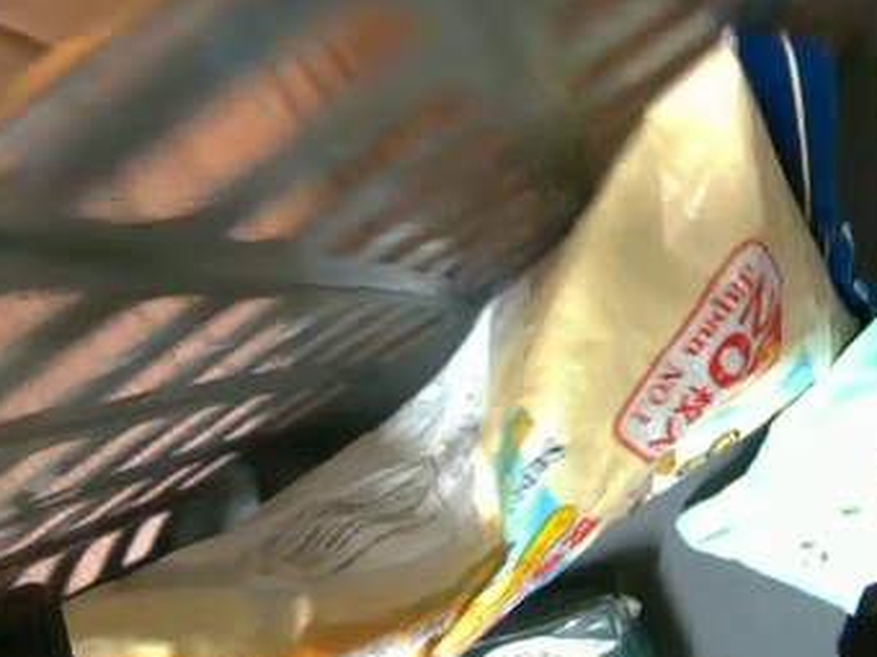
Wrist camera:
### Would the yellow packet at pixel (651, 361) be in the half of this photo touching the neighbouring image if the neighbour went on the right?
yes

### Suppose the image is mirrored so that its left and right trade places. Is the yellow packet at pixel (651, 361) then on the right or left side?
left

